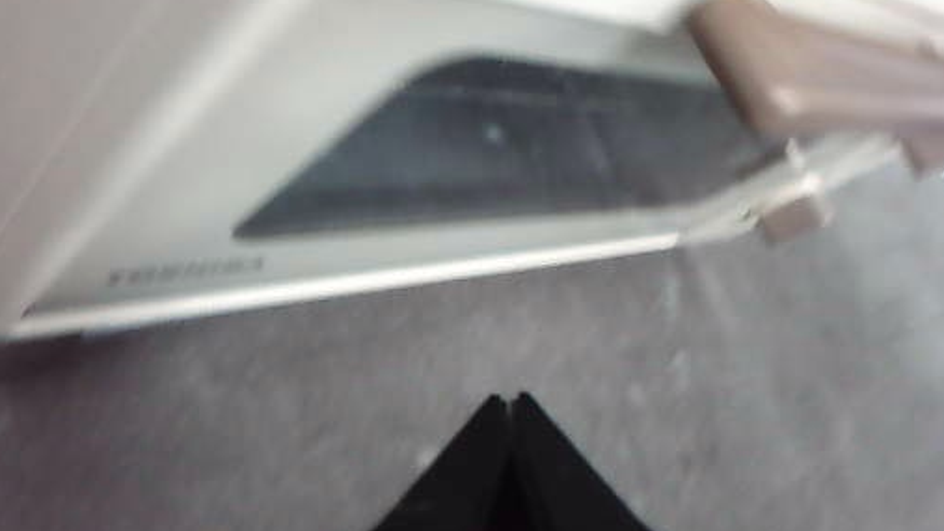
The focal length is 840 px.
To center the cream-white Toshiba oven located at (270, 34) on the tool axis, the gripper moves 0.036 meters to the left and 0.052 meters up.
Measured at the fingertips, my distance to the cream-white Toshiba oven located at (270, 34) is 0.066 meters.
